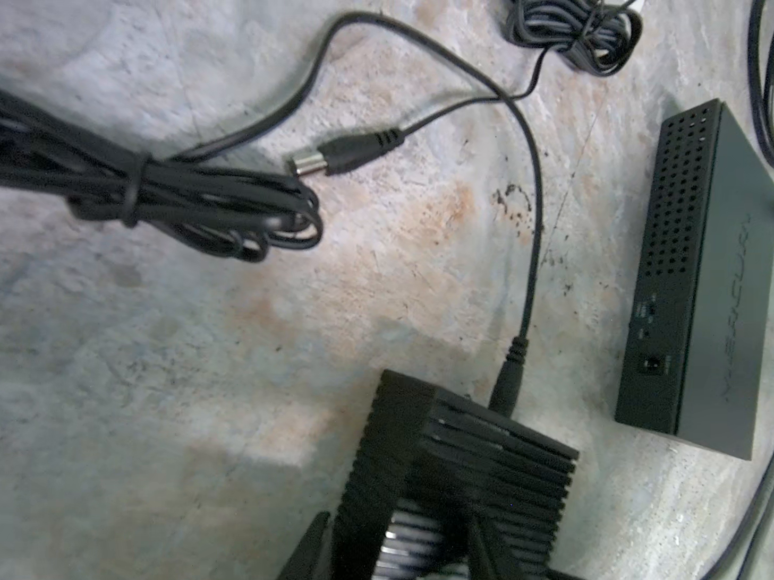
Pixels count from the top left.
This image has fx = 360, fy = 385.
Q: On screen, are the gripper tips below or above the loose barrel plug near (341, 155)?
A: below
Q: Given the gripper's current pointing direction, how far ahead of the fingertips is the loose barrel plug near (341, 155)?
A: ~0.044 m
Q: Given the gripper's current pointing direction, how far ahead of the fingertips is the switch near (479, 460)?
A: ~0.009 m
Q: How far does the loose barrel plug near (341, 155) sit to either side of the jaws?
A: 0.013 m left
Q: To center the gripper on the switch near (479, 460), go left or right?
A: right
